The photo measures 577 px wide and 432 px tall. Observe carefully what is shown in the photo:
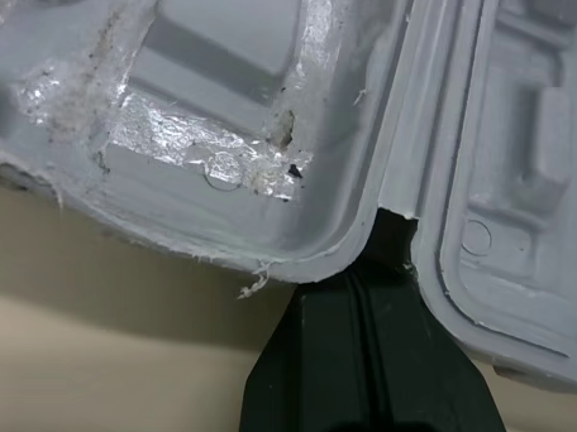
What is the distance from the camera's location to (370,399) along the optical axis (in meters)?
0.060

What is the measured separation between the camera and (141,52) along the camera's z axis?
3.75 inches

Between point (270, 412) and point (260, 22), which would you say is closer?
point (270, 412)

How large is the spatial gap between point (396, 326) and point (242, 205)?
1.53 inches

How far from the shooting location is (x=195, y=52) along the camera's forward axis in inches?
3.83

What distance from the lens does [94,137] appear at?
0.288 ft

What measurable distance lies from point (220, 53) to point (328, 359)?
6.3 centimetres

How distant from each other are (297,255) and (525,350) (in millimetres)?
43

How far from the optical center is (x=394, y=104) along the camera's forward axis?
90 millimetres

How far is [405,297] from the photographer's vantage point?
0.074 metres

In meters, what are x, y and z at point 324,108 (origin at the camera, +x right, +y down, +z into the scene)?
(0.007, -0.022, 0.102)

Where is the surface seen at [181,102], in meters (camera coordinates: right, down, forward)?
(-0.020, -0.021, 0.096)

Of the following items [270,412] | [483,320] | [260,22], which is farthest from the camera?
[260,22]

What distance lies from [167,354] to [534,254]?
0.080 metres

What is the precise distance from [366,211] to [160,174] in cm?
3.7

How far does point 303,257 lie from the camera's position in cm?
7.8

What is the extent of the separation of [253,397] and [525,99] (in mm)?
97

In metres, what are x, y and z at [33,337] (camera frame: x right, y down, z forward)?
(-0.050, 0.024, 0.099)

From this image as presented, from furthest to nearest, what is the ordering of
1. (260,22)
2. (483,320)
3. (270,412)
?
(260,22)
(483,320)
(270,412)

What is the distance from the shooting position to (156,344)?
0.099 metres

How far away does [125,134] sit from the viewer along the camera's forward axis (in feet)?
0.297

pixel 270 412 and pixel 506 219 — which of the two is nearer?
pixel 270 412

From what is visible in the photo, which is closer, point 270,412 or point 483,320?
point 270,412
